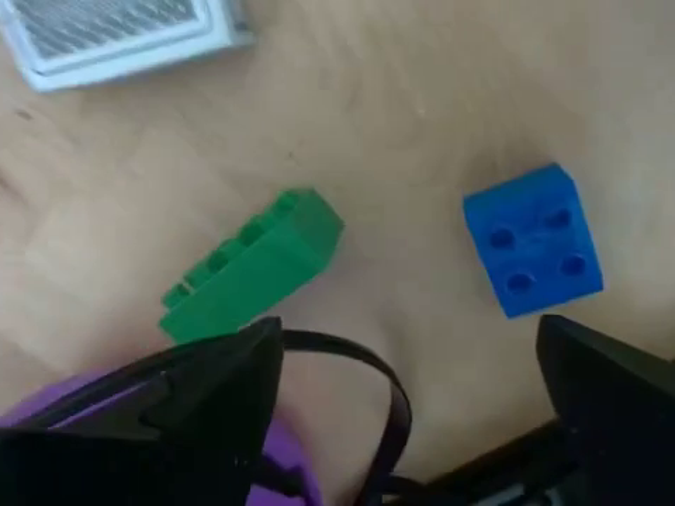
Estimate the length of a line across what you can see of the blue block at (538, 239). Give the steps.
Actual span ≈ 3.3 cm
Endpoints: (479, 259), (586, 224)
Span in the image = √((586 - 479)² + (259 - 224)²) = 113 px
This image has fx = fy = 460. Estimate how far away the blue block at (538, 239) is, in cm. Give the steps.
Depth = focal length · actual span / span in the image = 460 · 3.3 / 113 = 13.4 cm
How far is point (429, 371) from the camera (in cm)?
19.0
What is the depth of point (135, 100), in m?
0.153
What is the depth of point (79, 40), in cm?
12.8
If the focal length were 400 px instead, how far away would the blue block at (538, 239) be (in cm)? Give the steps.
Depth = focal length · actual span / span in the image = 400 · 3.3 / 113 = 11.7 cm
